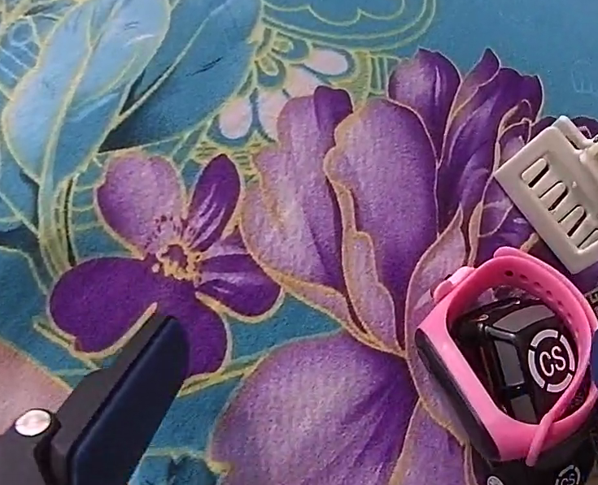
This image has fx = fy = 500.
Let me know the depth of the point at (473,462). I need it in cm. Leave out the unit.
14.1
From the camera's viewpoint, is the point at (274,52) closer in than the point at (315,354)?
no
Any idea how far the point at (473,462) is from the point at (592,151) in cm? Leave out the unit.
10.9
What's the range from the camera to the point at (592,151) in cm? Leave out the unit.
14.0
